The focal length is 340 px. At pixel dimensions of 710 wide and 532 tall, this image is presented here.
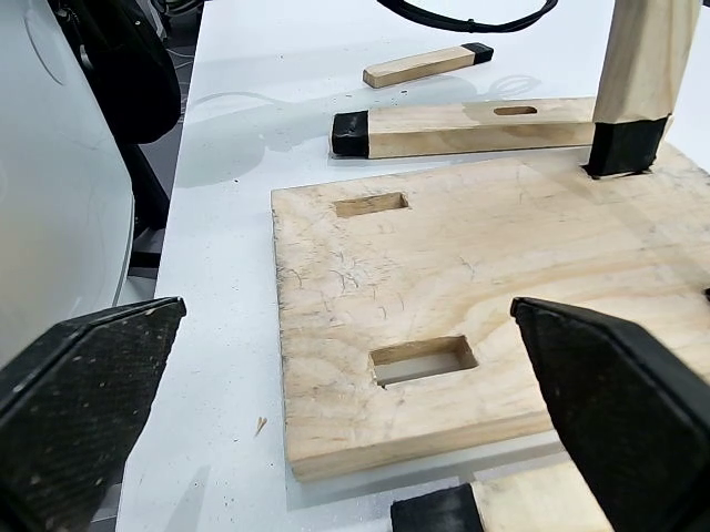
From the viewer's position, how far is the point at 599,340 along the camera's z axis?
7.3cm

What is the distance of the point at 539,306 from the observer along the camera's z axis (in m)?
0.091
